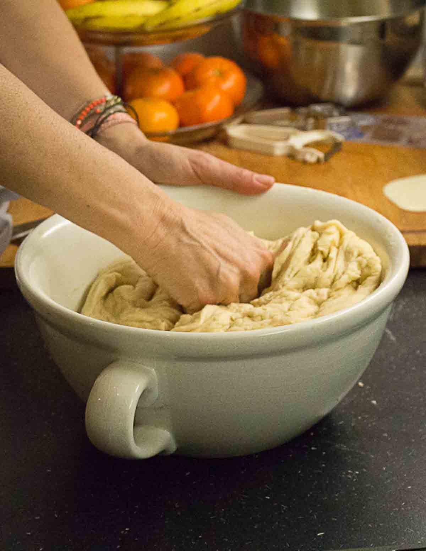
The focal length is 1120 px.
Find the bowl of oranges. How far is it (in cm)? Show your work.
Position in the image: (185, 94)
Edges: (120, 91), (260, 97)
Apparent size = √((260 − 120)² + (97 − 91)²) = 140 px
True size ≈ 18.2 cm
Distance = focal length × true size / apparent size = 1120 × 18.2 / 140 = 145.6 cm
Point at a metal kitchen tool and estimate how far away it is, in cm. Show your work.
Position in the image: (283, 141)
Edges: (227, 135), (340, 147)
Apparent size = √((340 − 227)² + (147 − 135)²) = 114 px
True size ≈ 14.4 cm
Distance = focal length × true size / apparent size = 1120 × 14.4 / 114 = 141.5 cm
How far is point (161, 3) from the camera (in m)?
1.416
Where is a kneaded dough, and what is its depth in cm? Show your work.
Position in the image: (286, 301)
Edges: (83, 312), (381, 266)
Apparent size = √((381 − 83)² + (312 − 266)²) = 302 px
True size ≈ 26.0 cm
Distance = focal length × true size / apparent size = 1120 × 26.0 / 302 = 96.4 cm
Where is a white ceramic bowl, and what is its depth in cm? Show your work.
Position in the image: (208, 365)
Edges: (54, 354), (384, 321)
Apparent size = √((384 − 54)² + (354 − 321)²) = 332 px
True size ≈ 26.1 cm
Distance = focal length × true size / apparent size = 1120 × 26.1 / 332 = 88.0 cm
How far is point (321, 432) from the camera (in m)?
0.958
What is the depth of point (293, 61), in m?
1.491
